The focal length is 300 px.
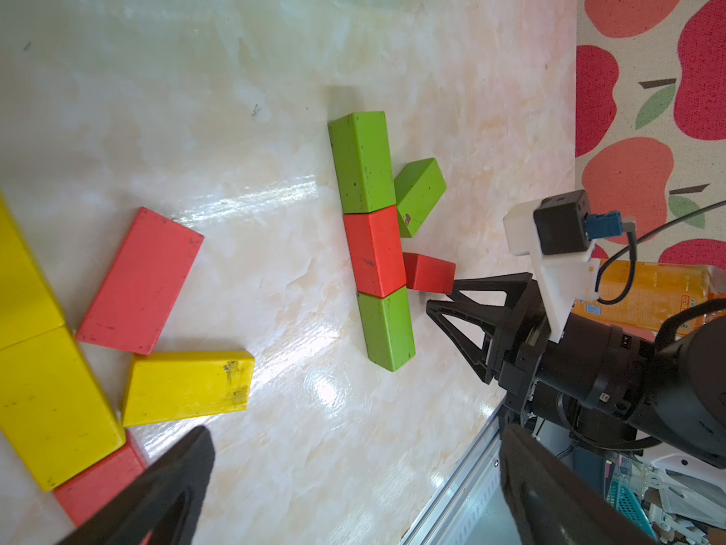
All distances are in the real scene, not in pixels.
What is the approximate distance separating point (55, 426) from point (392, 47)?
0.303 meters

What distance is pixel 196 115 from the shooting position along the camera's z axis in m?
0.160

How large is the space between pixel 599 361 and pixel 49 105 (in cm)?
33.8

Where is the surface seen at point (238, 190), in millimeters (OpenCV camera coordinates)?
(-74, -45, 179)

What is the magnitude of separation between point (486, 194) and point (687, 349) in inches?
9.18

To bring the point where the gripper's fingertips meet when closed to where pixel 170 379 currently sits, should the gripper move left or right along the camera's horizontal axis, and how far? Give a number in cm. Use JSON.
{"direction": "left", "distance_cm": 9.6}

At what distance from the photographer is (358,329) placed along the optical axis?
254 millimetres

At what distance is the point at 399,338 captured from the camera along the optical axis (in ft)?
0.802

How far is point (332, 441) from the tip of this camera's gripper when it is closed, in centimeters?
17.3

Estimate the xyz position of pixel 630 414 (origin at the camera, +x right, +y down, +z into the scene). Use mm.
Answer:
(181, 90, 210)

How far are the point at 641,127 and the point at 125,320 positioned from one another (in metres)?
0.759

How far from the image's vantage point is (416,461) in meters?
0.331

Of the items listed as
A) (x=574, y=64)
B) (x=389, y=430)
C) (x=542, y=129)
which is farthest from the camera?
(x=574, y=64)

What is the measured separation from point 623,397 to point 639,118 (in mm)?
549

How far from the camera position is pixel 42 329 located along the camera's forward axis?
12.1 centimetres

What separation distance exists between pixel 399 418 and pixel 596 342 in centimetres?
17.9

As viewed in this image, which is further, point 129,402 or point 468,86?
point 468,86

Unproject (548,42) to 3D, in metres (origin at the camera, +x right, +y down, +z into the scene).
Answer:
(0.271, -0.314, 0.442)

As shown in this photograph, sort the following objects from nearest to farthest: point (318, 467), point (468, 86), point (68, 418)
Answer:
1. point (68, 418)
2. point (318, 467)
3. point (468, 86)

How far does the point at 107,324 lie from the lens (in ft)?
0.441

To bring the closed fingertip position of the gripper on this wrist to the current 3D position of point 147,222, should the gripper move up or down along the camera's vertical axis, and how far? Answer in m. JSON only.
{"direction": "up", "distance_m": 0.071}

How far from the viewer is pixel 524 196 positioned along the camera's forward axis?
1.446 feet

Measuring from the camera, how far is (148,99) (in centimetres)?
14.6

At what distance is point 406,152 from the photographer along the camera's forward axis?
268mm

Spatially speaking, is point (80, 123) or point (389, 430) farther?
point (389, 430)

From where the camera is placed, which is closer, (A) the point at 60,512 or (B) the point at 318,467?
(A) the point at 60,512

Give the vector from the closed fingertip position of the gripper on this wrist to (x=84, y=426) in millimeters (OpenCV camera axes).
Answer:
(-121, 15, 37)
